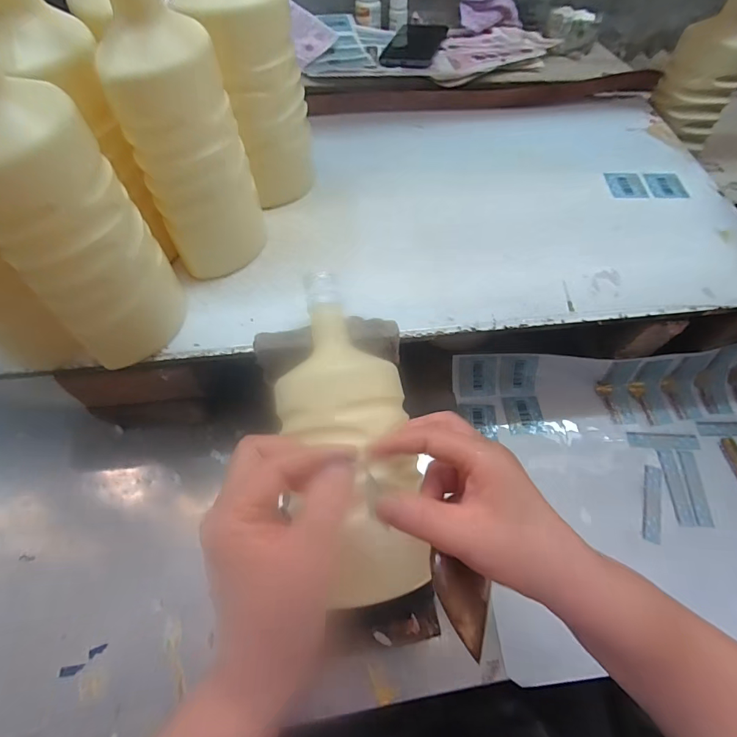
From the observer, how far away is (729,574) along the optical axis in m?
0.386

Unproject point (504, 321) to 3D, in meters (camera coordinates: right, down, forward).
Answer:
(0.128, -0.043, 0.391)

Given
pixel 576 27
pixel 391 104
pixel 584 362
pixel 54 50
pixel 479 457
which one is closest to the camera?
pixel 479 457

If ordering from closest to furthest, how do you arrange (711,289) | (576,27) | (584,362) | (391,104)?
1. (711,289)
2. (584,362)
3. (391,104)
4. (576,27)

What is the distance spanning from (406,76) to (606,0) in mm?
438

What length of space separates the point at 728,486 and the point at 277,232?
0.554 meters

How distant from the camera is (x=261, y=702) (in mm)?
211

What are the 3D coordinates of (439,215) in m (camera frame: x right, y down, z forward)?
(0.082, -0.170, 0.479)

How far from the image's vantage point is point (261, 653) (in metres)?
0.208

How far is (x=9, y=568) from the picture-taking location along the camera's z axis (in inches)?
15.97

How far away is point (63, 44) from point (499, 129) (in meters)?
0.456

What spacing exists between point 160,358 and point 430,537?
0.924 ft

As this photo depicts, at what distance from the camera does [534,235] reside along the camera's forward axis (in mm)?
462

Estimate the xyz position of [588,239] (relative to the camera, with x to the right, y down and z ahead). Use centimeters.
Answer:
(24.1, -13.9, 45.5)

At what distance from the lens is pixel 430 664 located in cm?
35.2

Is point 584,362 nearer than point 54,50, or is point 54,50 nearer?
point 54,50

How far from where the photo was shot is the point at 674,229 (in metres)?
0.448

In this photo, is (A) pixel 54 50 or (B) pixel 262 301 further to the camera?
(B) pixel 262 301

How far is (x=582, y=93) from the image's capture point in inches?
24.18

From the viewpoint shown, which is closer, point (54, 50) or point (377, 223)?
point (54, 50)

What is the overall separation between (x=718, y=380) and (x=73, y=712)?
72.7cm

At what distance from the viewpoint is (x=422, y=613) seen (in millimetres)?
371
